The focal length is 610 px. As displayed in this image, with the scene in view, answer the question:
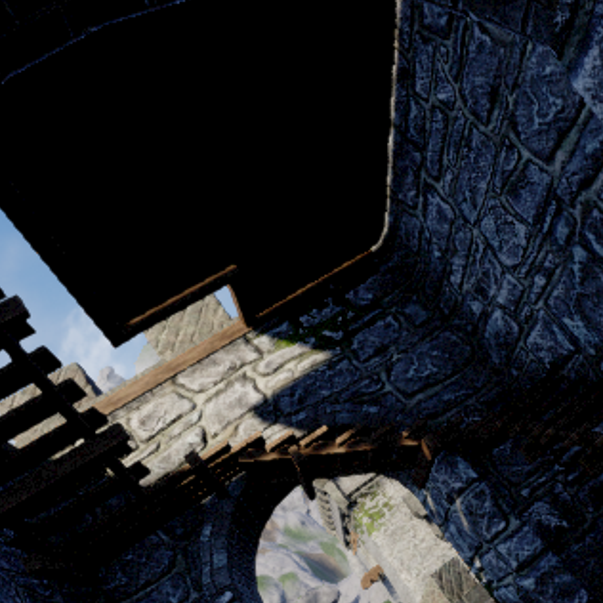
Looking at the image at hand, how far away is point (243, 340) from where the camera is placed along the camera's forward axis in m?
8.78

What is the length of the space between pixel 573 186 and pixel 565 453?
3843 mm

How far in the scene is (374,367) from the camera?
8.37 metres

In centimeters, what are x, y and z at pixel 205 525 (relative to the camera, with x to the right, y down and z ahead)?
(-112, 273, 741)

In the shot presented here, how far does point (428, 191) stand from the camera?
24.4ft

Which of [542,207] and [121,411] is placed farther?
[121,411]

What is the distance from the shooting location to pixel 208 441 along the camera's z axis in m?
8.06

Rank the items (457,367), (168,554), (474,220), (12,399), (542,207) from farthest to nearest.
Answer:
(12,399)
(457,367)
(168,554)
(474,220)
(542,207)

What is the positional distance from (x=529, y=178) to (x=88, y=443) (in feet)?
15.8

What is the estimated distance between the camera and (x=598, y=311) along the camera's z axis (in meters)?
5.57

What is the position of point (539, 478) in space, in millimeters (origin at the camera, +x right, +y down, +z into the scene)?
(3085, 2284, 7326)

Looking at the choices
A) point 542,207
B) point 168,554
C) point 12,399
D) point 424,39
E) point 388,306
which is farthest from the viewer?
point 12,399

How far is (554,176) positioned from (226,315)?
6.91 metres

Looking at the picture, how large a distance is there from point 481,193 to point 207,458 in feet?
13.5

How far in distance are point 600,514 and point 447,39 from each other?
5706 mm

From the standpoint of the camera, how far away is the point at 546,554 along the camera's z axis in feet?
21.7

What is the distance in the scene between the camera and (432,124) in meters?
6.66

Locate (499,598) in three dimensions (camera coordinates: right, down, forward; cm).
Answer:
(283, 426, 802)

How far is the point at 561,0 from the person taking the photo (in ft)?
7.87

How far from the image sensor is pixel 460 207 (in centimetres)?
693

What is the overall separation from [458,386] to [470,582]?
1212 centimetres

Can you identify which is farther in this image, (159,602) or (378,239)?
(378,239)
